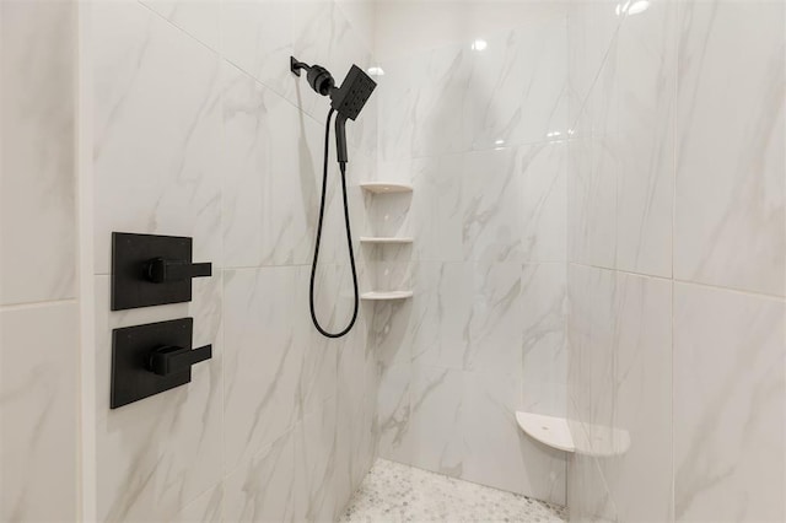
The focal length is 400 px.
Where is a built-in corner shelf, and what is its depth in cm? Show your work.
Position in the image: (579, 441)
Endpoints: (516, 420), (629, 447)
Apparent size = √((629 − 516)² + (447 − 420)²) = 116 px
Physical size ≈ 37.3 cm
Distance = focal length × physical size / apparent size = 400 × 37.3 / 116 = 128.6 cm
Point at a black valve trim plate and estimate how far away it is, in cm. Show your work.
Position in the image: (139, 360)
Endpoints: (109, 399), (192, 318)
Apparent size = √((192 − 109)² + (399 − 318)²) = 116 px
Physical size ≈ 23.4 cm
Distance = focal length × physical size / apparent size = 400 × 23.4 / 116 = 80.7 cm
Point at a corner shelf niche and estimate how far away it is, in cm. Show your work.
Position in the image: (386, 240)
Endpoints: (386, 182), (386, 300)
Apparent size = 300 − 182 = 118 px
Physical size ≈ 51.8 cm
Distance = focal length × physical size / apparent size = 400 × 51.8 / 118 = 175.6 cm
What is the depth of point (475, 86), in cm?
170.7
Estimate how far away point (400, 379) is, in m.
1.835
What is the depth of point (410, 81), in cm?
181.7
